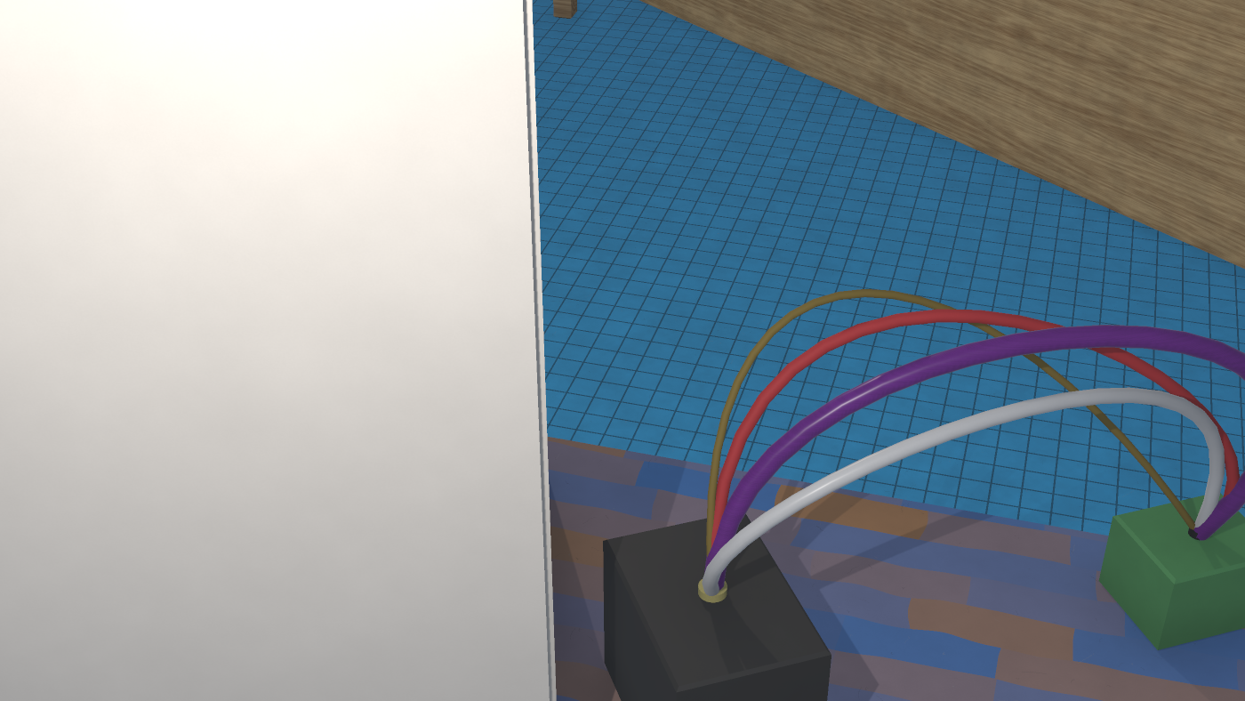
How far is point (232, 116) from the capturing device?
0.616m

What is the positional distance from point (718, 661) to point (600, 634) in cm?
17.7

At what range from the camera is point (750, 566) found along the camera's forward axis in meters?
0.923

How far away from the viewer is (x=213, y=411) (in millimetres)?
692

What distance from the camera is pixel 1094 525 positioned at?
2.469m

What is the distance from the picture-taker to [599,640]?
3.343 ft

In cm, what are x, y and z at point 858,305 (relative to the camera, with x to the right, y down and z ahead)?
(43.9, -8.4, 299.3)

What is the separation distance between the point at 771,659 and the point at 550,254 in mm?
2326

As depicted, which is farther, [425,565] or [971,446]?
[971,446]

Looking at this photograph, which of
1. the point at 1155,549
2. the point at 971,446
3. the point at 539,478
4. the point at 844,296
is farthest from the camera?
the point at 971,446

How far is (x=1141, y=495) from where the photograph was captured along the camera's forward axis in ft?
8.300

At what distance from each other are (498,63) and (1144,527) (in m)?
0.598

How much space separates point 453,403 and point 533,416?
1.40 inches

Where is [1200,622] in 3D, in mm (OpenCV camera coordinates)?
(362, 170, 1007)

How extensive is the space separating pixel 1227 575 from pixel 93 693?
663mm

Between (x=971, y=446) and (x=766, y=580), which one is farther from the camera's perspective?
(x=971, y=446)

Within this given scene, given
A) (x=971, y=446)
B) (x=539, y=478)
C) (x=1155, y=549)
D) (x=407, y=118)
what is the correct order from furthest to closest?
(x=971, y=446) > (x=1155, y=549) > (x=539, y=478) > (x=407, y=118)

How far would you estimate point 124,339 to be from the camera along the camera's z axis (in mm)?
669

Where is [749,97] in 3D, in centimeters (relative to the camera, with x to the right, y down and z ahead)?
(29.5, -58.9, 374.5)

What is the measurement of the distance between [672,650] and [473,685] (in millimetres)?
124

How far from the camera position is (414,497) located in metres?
0.725

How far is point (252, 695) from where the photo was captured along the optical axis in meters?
0.787

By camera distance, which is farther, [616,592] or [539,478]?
[616,592]
